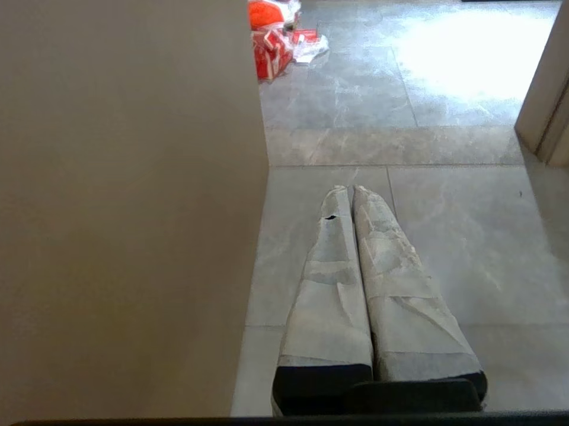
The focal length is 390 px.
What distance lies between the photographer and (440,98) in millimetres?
1621

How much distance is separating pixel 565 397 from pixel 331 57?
1770 millimetres

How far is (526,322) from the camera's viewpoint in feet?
2.778

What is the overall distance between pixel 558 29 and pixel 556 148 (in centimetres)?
37.0

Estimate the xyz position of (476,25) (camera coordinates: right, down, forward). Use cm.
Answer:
(114.9, -112.4, 222.0)

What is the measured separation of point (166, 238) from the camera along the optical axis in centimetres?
49.0

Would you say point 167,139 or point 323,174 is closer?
point 167,139

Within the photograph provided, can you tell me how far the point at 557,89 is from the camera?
1147 mm

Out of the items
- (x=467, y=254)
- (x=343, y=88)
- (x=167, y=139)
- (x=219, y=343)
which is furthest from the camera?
(x=343, y=88)

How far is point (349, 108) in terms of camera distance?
160.4cm

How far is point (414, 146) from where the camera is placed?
138.1 centimetres

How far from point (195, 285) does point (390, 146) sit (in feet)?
3.356

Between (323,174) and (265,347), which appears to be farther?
(323,174)

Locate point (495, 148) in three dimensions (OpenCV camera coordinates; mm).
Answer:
(767, -236, 1341)

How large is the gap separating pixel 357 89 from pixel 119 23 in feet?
4.817

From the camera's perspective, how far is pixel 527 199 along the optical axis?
1.139 metres

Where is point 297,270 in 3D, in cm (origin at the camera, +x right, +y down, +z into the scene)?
(3.6, 15.4, 101.9)

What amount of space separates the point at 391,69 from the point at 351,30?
0.574 metres

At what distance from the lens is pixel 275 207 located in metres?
1.201

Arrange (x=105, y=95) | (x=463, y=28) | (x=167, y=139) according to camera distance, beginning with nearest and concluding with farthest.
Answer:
(x=105, y=95) < (x=167, y=139) < (x=463, y=28)

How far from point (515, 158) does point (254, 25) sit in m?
1.204

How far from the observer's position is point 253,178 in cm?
107.3

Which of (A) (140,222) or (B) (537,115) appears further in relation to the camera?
(B) (537,115)
